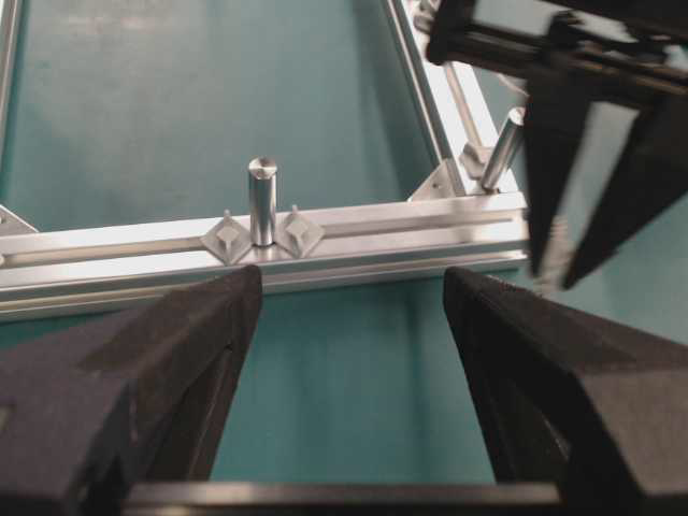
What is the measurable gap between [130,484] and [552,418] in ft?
0.197

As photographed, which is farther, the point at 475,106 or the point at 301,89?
the point at 301,89

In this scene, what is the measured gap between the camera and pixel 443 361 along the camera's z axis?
334 mm

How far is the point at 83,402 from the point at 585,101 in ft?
0.670

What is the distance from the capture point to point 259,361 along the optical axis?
12.83 inches

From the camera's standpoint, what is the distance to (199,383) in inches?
5.42

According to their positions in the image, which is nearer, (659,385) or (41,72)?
(659,385)

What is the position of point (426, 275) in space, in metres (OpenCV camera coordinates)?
(0.049, 0.012, 0.357)

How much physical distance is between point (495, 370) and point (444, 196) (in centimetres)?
23.5

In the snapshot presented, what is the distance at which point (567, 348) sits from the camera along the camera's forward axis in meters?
0.100

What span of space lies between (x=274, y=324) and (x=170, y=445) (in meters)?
0.210

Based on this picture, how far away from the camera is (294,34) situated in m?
0.455

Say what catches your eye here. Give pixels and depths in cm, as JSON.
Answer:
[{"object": "pin", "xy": [260, 198], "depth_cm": 29.5}]

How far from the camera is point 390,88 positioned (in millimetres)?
435

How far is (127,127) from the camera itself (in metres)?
0.398

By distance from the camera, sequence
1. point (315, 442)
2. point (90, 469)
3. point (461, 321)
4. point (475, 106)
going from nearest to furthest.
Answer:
point (90, 469) < point (461, 321) < point (315, 442) < point (475, 106)

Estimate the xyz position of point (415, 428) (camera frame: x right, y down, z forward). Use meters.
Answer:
(0.038, 0.080, 0.315)

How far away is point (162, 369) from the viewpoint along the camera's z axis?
10.3cm
